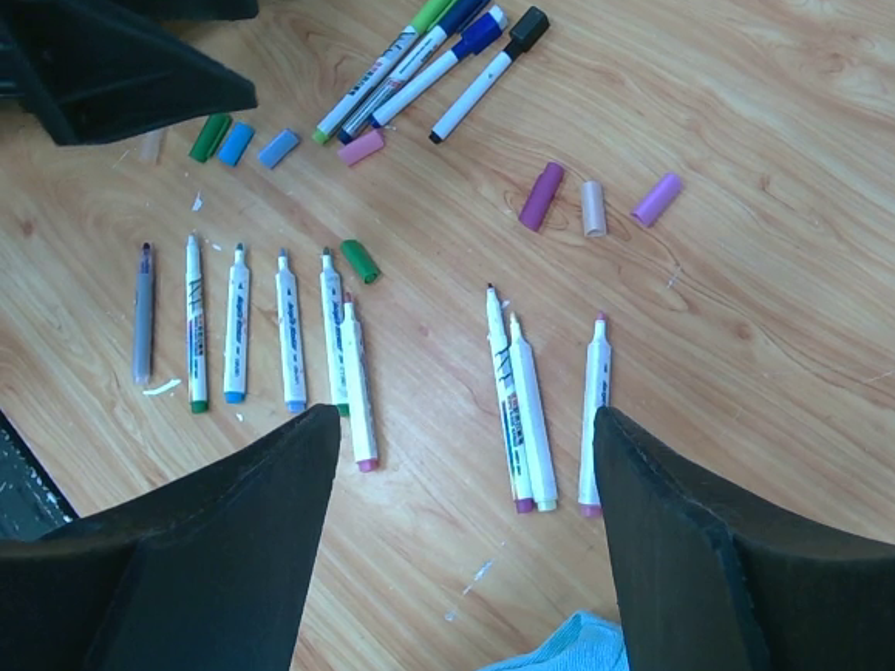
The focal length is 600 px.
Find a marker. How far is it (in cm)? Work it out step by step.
Pixel: (534, 23)
Edge pixels: (434, 142), (542, 13)
Apparent span = sqrt((542 - 434)^2 + (142 - 13)^2) = 168 px
Physical span ≈ 10.3 cm
Depth = focal length * physical span / apparent span = 600 * 10.3 / 168 = 36.8 cm
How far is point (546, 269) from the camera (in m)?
0.356
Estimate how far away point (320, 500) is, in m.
0.135
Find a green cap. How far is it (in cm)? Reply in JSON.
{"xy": [421, 19], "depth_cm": 40.2}
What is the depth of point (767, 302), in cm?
31.7
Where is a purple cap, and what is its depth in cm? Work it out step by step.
Pixel: (537, 204)
Edge pixels: (527, 226), (557, 163)
Apparent span = sqrt((557 - 527)^2 + (226 - 163)^2) = 70 px
Physical span ≈ 4.2 cm
Depth = focal length * physical span / apparent span = 600 * 4.2 / 70 = 36.0 cm
